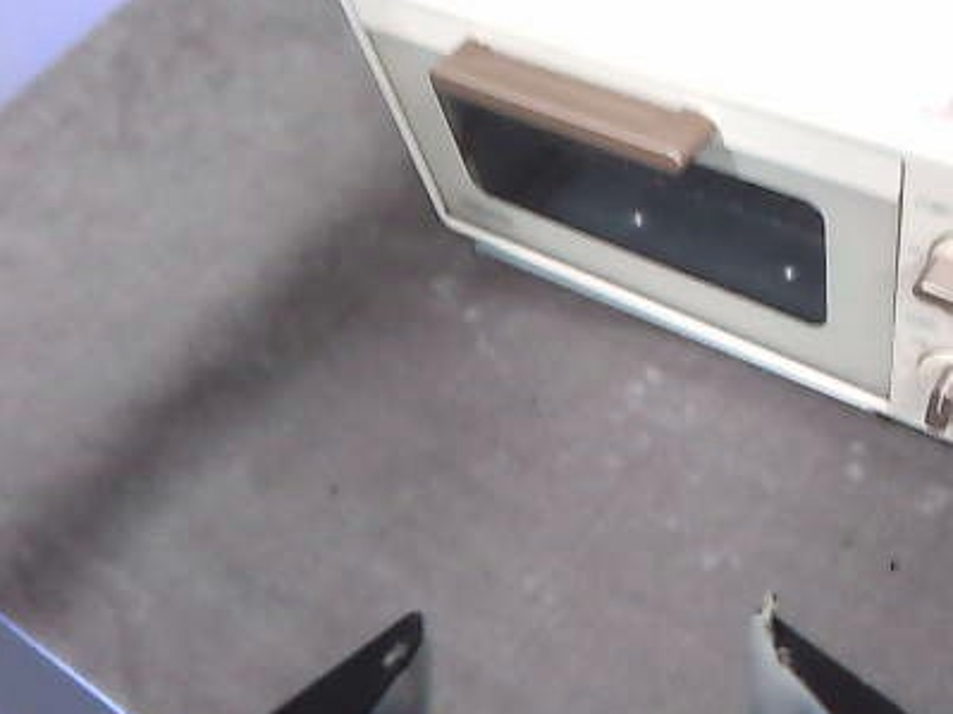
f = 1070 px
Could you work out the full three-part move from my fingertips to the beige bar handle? Estimate: 1.7 cm right, 3.1 cm up and 32.7 cm forward.
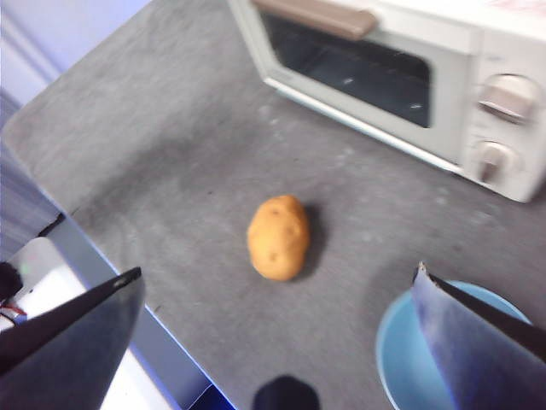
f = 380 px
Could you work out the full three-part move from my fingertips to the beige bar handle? Estimate: 5.2 cm right, 9.6 cm up and 22.4 cm forward.
